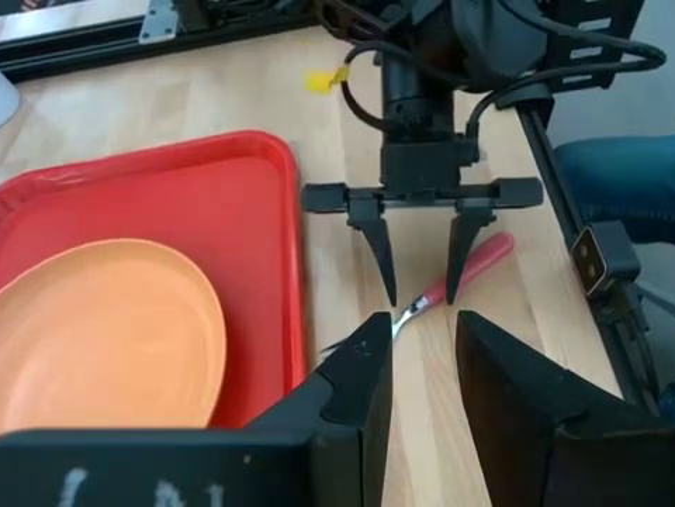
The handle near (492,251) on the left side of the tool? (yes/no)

no

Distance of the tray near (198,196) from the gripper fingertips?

42.2 cm

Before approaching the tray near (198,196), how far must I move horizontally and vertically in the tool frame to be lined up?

20.2 cm left, 4.5 cm down

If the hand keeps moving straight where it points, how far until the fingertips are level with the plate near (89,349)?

24.6 cm

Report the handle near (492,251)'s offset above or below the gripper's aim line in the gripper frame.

7.3 cm down

